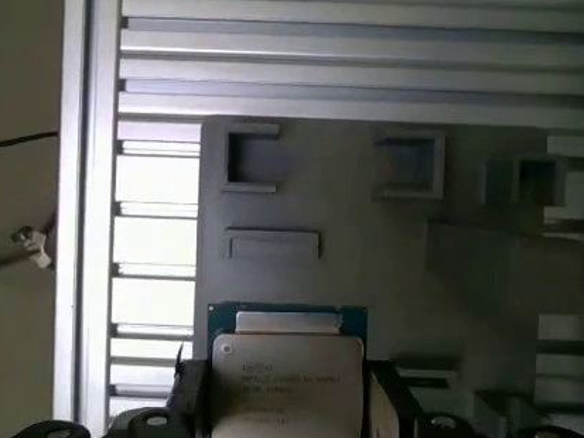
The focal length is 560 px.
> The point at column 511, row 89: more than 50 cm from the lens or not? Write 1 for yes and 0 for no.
0
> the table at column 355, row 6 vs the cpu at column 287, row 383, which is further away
the table
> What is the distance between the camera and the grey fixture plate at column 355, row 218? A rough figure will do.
approx. 36 cm
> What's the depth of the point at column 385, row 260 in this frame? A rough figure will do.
approx. 36 cm
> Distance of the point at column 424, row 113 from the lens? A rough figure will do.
approx. 36 cm
